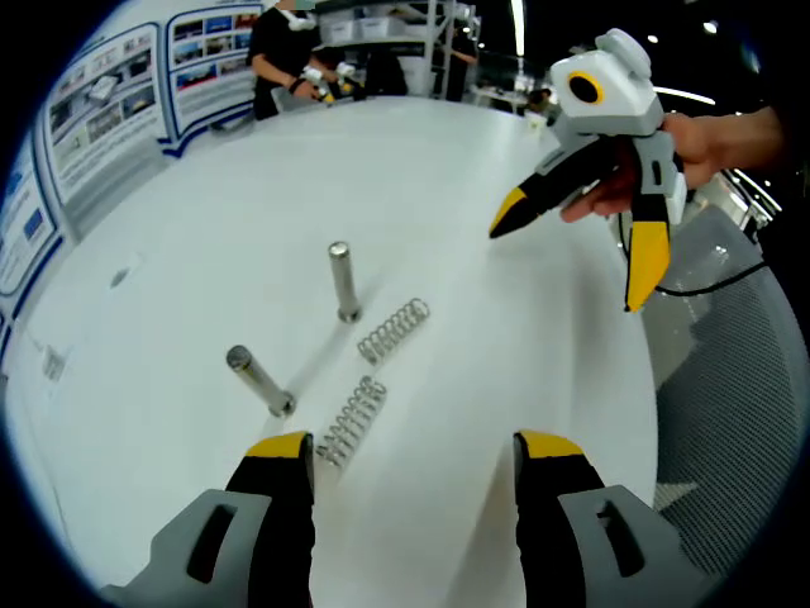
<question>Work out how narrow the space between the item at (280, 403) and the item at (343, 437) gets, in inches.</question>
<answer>approximately 1 inch</answer>
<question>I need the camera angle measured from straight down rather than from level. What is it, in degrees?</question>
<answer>approximately 41°</answer>
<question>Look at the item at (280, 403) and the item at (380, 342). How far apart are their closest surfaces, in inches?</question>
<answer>approximately 2 inches</answer>
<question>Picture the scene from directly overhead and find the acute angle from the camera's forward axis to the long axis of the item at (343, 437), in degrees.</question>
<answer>approximately 25°</answer>
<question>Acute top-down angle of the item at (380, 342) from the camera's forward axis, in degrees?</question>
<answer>approximately 40°</answer>
